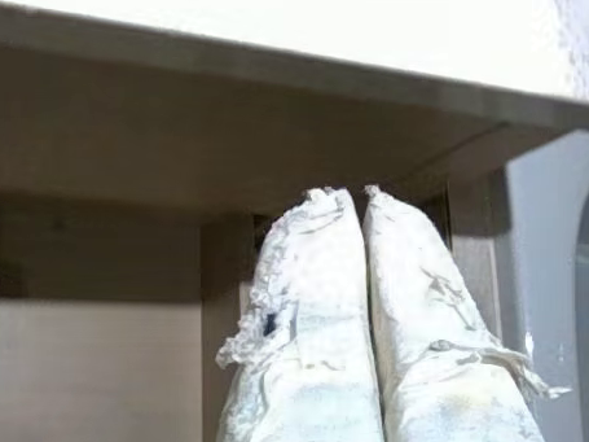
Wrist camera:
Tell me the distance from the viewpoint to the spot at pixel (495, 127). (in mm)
528 millimeters
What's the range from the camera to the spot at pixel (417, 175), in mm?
639 millimeters
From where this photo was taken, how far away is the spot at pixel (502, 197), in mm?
698 millimeters
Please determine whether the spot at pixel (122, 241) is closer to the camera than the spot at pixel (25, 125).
No
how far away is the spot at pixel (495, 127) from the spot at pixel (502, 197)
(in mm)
181 millimeters
